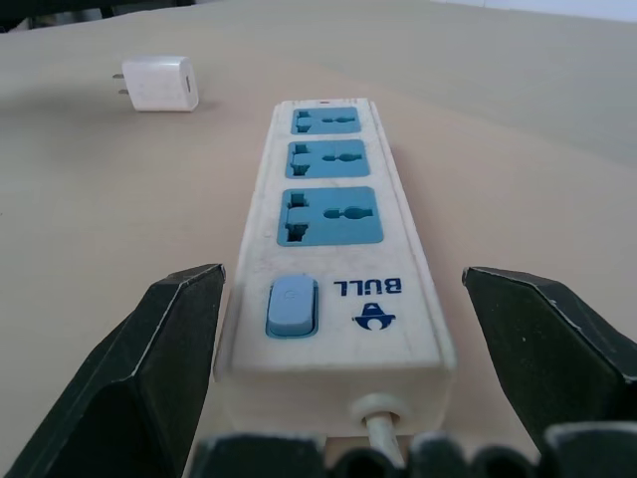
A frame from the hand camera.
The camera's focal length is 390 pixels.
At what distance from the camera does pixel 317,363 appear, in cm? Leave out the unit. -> 8.5
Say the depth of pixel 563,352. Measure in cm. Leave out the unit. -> 6.6
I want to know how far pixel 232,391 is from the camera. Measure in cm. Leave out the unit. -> 8.6
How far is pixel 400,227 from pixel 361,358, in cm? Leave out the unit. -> 4.9
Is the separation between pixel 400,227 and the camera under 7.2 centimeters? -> nope
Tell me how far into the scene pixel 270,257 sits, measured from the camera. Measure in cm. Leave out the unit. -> 11.3
